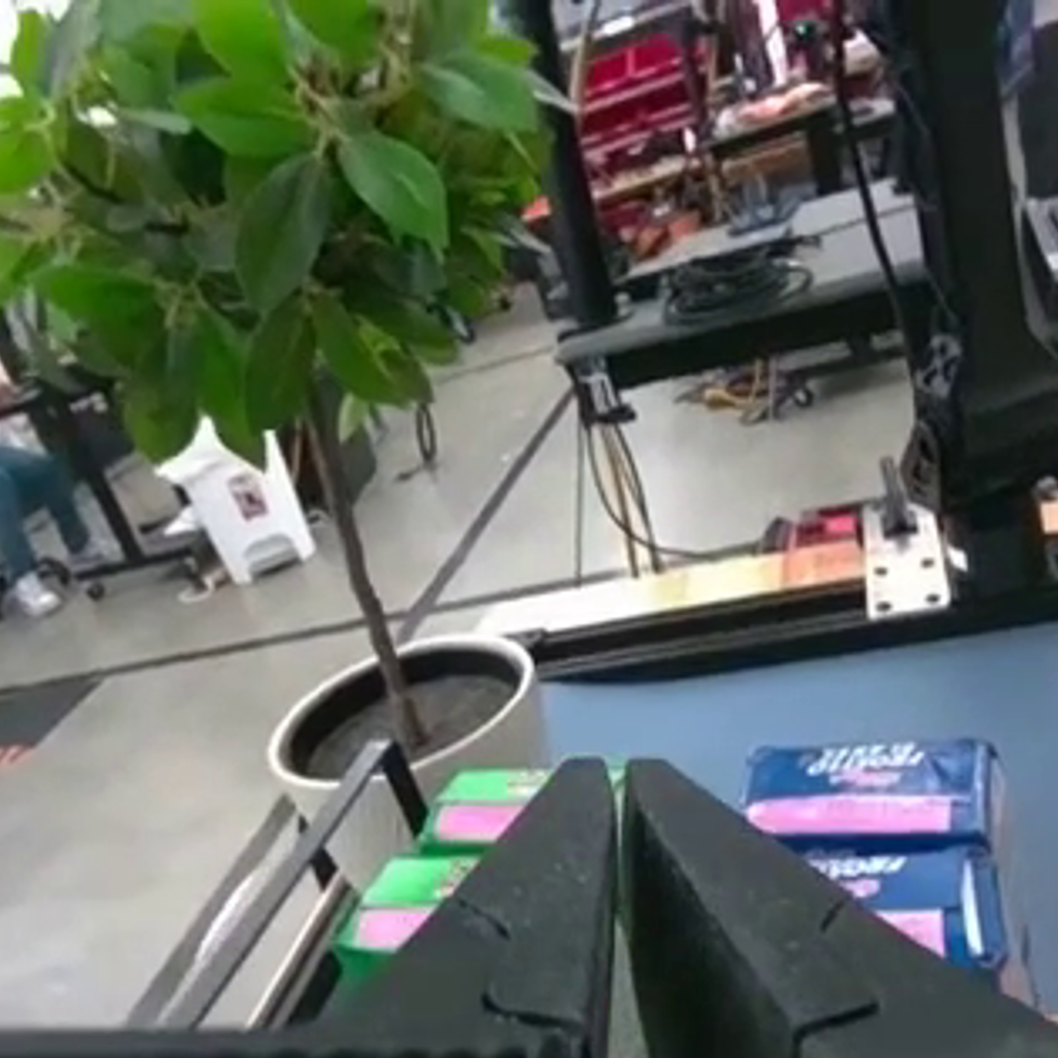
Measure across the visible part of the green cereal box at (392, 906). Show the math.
Physical span: about 4.1 cm
Opposite edges: (342, 962), (437, 858)
Apparent span = sqrt((437 - 342)^2 + (962 - 858)^2) = 141 px
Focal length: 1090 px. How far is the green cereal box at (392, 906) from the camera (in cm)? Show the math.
Distance from the camera = focal length * physical span / apparent span = 1090 * 4.1 / 141 = 31.7 cm
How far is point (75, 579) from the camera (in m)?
4.64
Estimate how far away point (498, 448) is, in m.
4.72
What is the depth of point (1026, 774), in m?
0.53
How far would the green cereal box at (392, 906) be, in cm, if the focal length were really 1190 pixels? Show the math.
Distance from the camera = focal length * physical span / apparent span = 1190 * 4.1 / 141 = 34.6 cm
